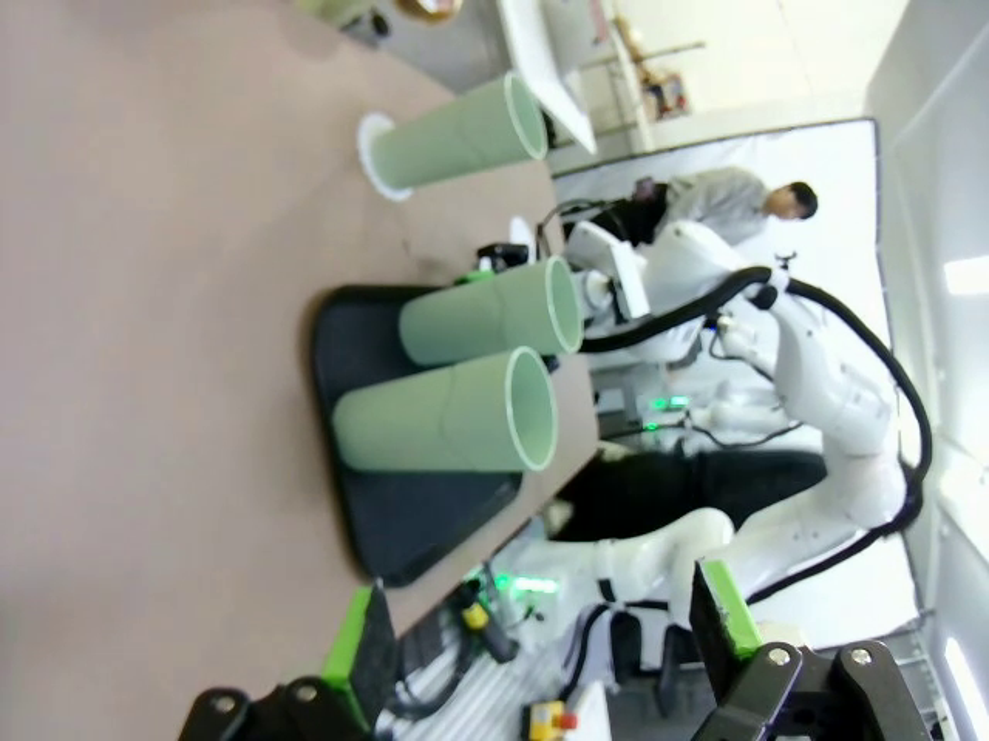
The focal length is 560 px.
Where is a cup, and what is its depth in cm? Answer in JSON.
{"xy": [479, 416], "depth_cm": 36.5}
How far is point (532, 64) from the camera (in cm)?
110.4
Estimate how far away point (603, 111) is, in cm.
339.3
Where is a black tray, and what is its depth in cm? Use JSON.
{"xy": [407, 517], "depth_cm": 50.5}
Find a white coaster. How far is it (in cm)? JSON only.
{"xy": [373, 124], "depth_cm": 53.4}
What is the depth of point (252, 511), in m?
0.351
